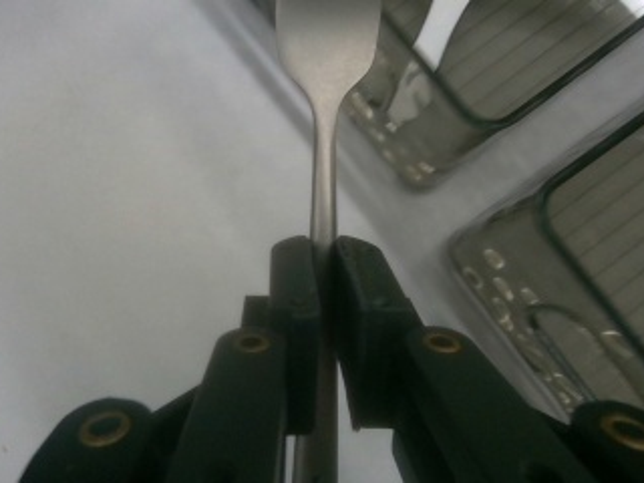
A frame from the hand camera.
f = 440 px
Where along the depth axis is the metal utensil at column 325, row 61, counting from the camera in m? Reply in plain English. Somewhere near 0.084 m.
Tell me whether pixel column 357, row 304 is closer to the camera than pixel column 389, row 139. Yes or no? Yes.
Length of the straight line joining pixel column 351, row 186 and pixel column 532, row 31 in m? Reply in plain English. About 0.118 m, straight-line.
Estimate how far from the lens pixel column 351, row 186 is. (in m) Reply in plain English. 0.204 m or so.
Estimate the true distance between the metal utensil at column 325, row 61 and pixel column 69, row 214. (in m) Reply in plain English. Just about 0.162 m.
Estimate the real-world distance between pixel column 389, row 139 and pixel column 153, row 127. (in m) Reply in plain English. My estimate is 0.110 m.
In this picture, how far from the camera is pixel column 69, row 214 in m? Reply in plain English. It's 0.194 m away.
